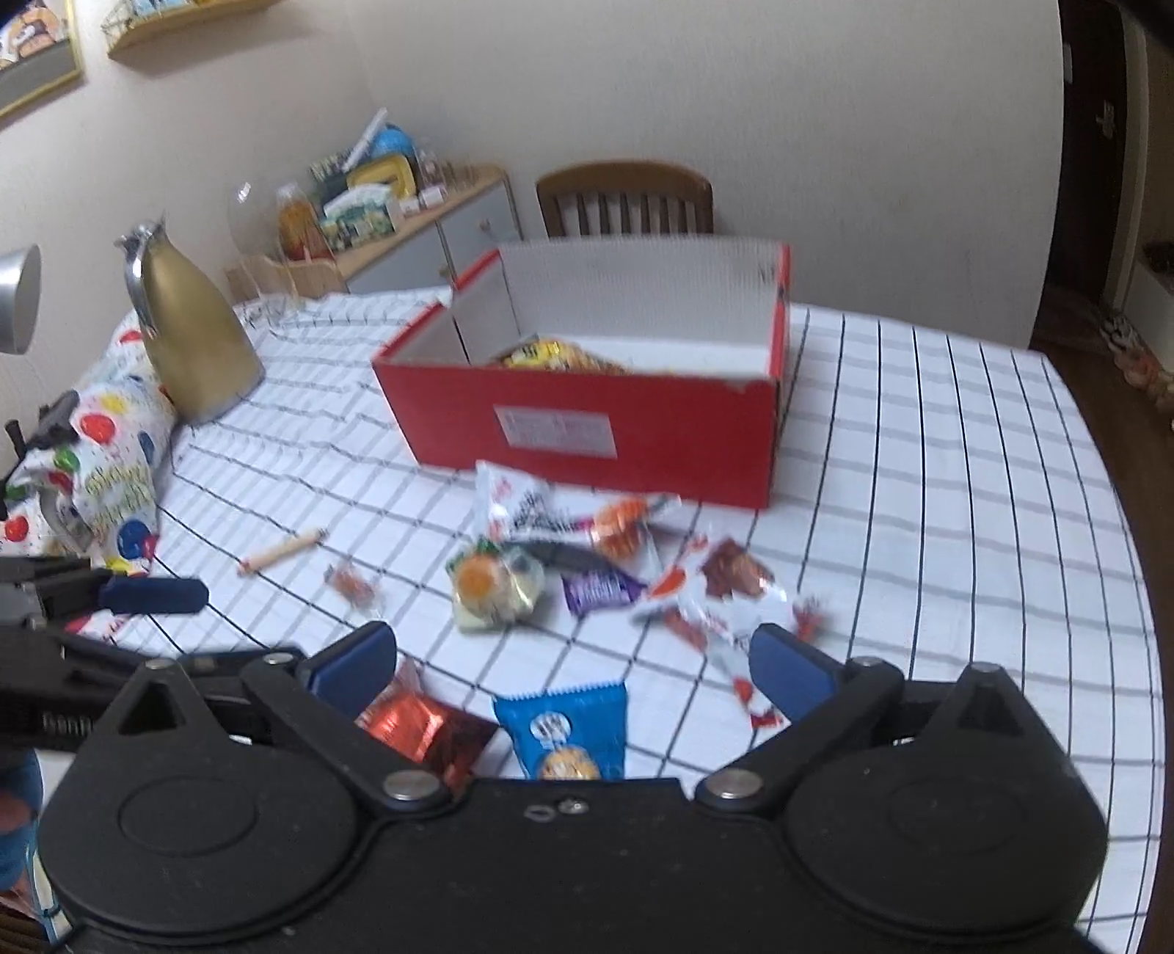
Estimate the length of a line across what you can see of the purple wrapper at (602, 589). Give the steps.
Physical size ~ 4.5 cm
Endpoints: (565, 601), (637, 579)
Size in the image = sqrt((637 - 565)**2 + (601 - 579)**2) = 75 px
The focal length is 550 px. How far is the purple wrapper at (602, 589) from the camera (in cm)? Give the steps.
Depth = focal length * physical size / size in the image = 550 * 4.5 / 75 = 33.0 cm
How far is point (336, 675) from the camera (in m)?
0.095
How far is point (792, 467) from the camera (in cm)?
36.8
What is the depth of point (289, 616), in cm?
35.6
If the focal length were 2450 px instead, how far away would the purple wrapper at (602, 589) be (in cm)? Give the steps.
Depth = focal length * physical size / size in the image = 2450 * 4.5 / 75 = 147.0 cm
